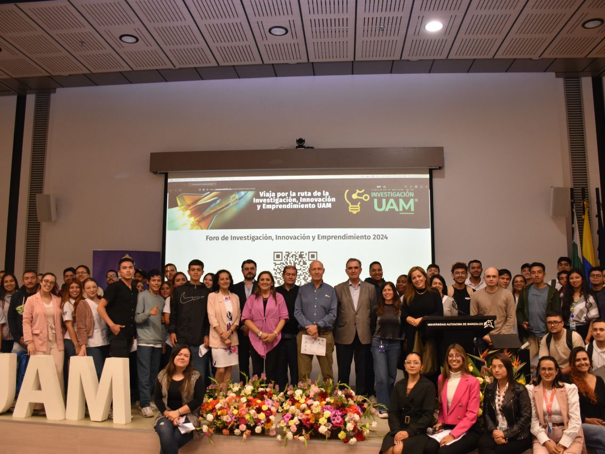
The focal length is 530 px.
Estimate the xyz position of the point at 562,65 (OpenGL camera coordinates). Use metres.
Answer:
(3.40, 2.10, -6.93)

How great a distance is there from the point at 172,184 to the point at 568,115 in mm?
5477

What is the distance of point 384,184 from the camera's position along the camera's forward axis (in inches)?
277

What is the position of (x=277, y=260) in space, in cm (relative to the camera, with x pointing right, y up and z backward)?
(-32, -45, -698)

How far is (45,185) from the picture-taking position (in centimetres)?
769

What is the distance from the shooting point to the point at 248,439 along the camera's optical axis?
4.01 meters

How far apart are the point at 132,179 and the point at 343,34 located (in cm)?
359

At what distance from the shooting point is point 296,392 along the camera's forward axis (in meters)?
4.09

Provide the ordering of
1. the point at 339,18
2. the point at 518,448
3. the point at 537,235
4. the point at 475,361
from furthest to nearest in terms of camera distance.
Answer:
the point at 537,235 > the point at 339,18 > the point at 475,361 > the point at 518,448

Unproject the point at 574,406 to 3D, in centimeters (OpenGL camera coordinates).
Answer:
(182, -120, -354)

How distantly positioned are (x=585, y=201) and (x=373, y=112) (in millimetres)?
2966

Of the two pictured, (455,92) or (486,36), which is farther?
(455,92)

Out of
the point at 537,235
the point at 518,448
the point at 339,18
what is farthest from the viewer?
the point at 537,235

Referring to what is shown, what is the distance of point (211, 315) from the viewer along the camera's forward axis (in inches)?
191

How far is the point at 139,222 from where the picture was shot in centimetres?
737

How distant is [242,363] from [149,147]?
147 inches

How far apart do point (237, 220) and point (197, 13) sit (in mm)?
2711

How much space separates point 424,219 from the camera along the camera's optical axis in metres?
6.92

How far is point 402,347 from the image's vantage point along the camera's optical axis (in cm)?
490

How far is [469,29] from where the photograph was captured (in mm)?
5788

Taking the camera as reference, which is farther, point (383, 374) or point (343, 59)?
point (343, 59)

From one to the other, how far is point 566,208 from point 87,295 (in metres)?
5.72
